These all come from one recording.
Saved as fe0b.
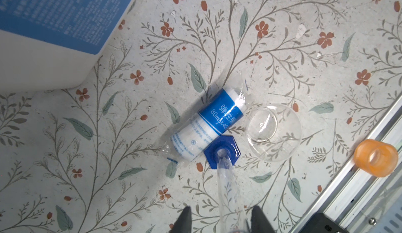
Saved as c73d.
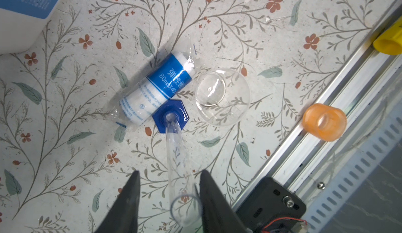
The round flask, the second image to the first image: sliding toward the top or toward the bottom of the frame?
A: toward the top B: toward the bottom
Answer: B
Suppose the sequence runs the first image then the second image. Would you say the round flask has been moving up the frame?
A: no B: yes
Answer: B
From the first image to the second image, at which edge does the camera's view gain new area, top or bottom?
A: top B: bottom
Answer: B
